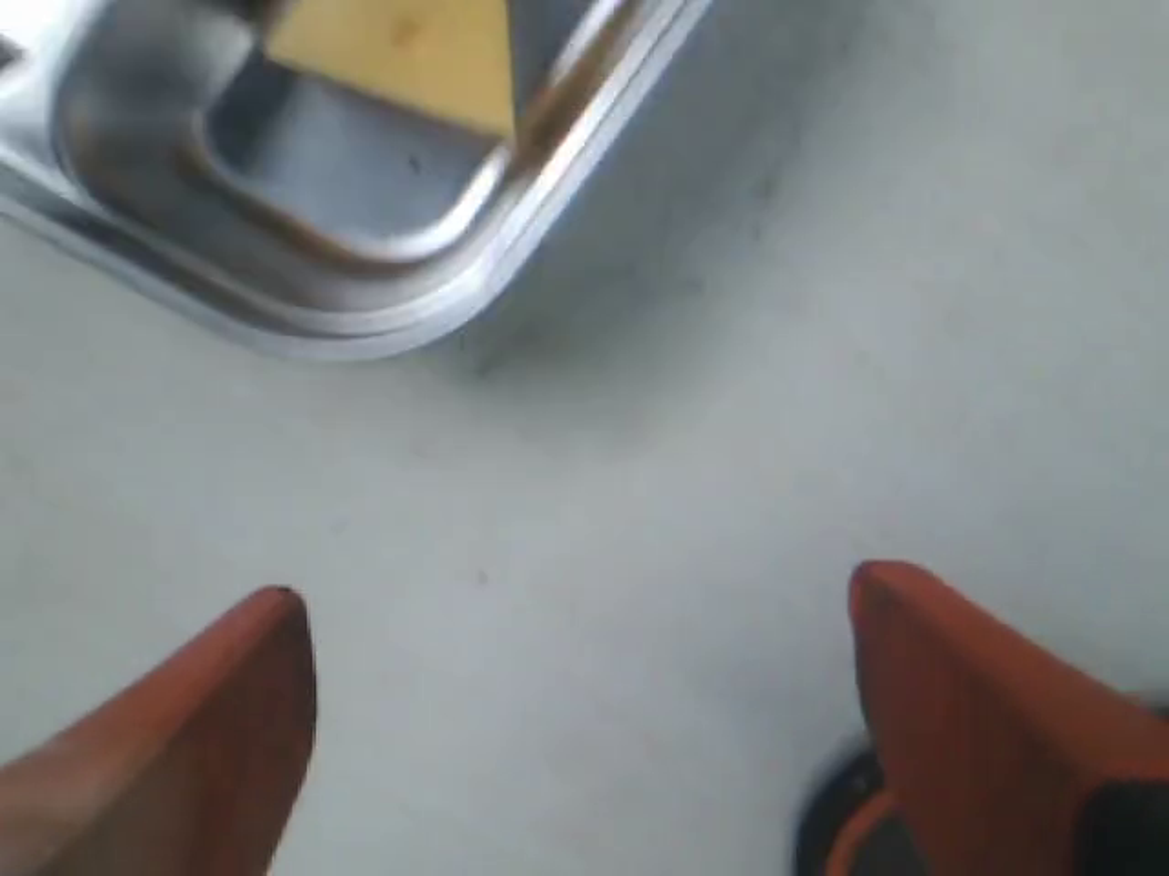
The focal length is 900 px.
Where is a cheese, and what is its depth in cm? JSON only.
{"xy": [428, 55], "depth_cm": 17.5}
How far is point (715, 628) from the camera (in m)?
0.244
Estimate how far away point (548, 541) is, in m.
0.236
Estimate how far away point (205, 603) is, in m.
0.235
